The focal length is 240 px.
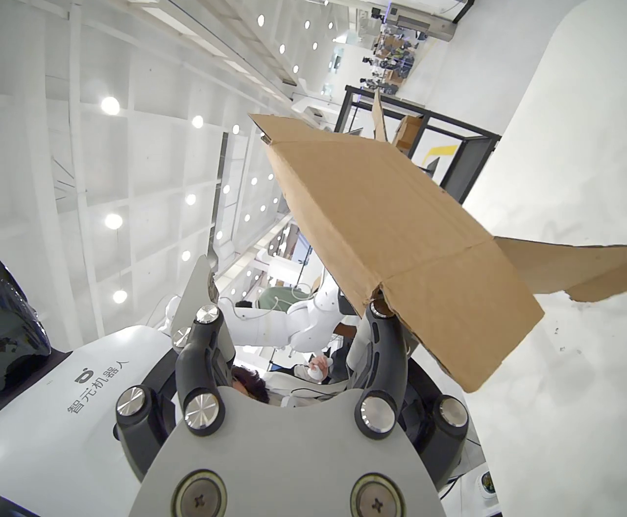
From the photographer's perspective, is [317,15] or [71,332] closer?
[71,332]

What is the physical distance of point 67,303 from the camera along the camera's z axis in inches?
107.54

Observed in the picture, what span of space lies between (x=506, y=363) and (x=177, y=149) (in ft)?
15.051

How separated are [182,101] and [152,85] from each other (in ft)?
1.731

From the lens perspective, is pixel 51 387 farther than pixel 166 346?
No

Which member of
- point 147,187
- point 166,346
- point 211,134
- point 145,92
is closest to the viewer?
point 166,346

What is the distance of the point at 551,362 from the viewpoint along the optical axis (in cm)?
23.1

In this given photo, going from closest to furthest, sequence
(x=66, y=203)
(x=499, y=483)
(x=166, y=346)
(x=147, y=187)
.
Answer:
(x=499, y=483), (x=166, y=346), (x=66, y=203), (x=147, y=187)

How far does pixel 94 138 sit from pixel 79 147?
0.699 feet

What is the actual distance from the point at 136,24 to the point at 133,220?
8.307 ft

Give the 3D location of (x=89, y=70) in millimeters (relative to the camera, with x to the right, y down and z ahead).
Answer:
(-2412, -2053, 2370)

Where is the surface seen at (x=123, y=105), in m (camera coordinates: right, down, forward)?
(-2.325, -1.884, 2.834)

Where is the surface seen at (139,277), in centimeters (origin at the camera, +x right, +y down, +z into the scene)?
(-275.8, 39.0, 384.2)

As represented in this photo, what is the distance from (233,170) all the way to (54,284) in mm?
3601

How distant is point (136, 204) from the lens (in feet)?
11.239

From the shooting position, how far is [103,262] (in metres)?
3.234

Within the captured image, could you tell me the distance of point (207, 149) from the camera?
4295mm

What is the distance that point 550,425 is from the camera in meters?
0.207

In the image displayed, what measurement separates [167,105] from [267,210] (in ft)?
11.917

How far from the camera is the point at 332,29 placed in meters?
4.732

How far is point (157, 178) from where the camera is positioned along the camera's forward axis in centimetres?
360.7

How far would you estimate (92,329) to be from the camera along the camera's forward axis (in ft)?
10.815

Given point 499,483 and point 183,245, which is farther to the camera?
point 183,245
